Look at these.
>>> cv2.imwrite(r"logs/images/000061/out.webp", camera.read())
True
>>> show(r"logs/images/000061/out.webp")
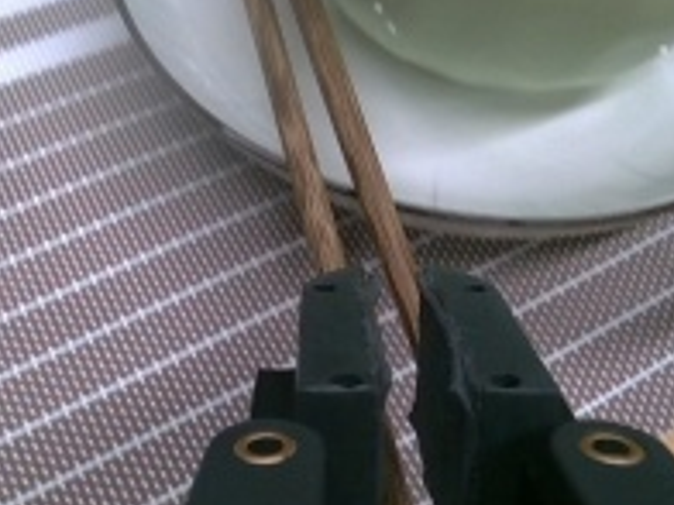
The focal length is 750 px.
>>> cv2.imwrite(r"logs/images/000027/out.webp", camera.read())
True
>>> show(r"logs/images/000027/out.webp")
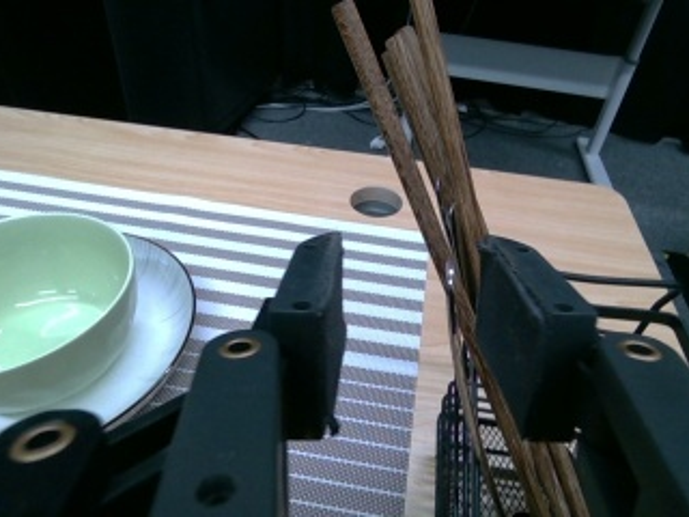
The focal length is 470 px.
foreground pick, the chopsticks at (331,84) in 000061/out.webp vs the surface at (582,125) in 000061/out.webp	chopsticks at (331,84) in 000061/out.webp
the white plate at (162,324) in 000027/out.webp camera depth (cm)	31.5
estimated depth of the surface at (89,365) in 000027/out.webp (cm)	24.9
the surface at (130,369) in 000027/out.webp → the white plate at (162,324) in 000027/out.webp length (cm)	3.4
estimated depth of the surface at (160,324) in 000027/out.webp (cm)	31.6
